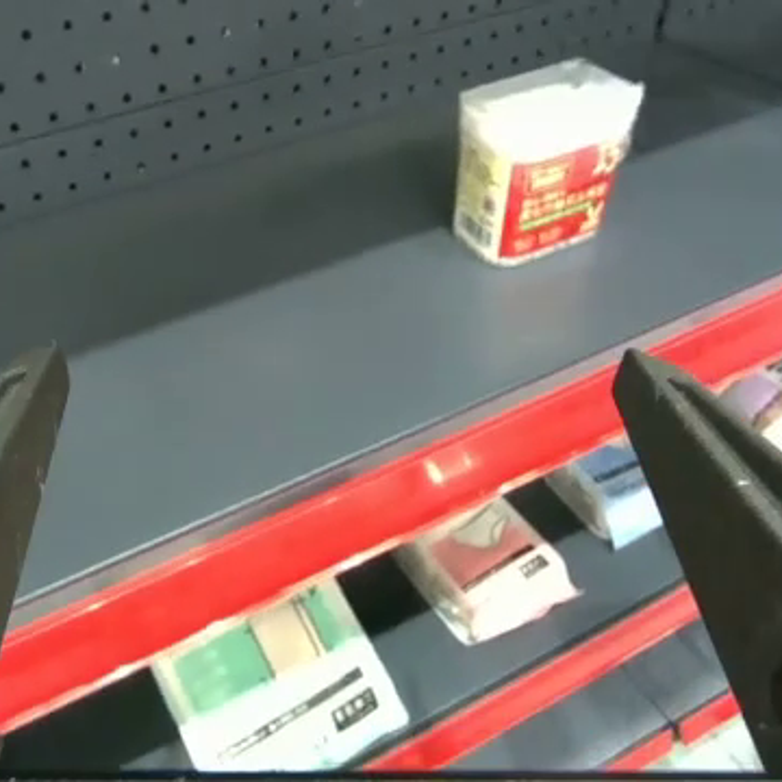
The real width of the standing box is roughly 3.1 inches.
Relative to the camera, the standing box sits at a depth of 13.6 inches.
